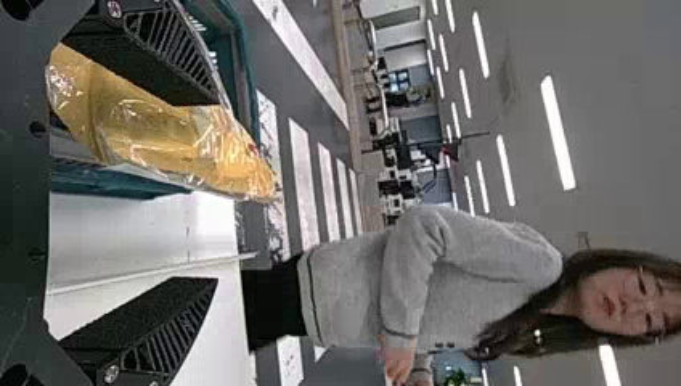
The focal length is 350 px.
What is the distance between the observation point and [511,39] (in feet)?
16.184

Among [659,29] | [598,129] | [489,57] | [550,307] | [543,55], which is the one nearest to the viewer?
[550,307]

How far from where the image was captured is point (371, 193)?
25.051 feet

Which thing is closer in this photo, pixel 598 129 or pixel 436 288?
pixel 436 288

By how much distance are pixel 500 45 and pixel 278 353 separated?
17.894 ft

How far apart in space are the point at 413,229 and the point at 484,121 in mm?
7361

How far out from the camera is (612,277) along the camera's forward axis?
2.300 ft

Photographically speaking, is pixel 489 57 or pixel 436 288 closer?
pixel 436 288

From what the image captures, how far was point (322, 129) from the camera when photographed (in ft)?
15.005

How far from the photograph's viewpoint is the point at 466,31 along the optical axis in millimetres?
7756

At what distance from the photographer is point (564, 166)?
3.723 metres

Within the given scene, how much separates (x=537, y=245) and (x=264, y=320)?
0.621 m

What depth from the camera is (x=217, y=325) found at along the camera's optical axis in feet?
1.783

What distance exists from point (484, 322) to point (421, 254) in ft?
0.671

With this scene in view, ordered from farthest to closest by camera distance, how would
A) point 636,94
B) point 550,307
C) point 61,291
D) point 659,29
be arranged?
point 636,94
point 659,29
point 550,307
point 61,291

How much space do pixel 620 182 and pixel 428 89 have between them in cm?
786.6

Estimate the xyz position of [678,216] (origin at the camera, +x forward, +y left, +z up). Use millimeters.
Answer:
(2247, -2197, -162)

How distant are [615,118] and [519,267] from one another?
286.8cm

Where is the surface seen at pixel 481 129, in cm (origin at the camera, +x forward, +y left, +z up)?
(774.5, -312.8, 138.2)

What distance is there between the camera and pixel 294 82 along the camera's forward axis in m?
3.732

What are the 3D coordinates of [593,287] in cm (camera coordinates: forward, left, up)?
(71.5, -52.4, -19.9)

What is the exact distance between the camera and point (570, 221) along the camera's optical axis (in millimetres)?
3854

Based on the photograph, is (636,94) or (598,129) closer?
(636,94)
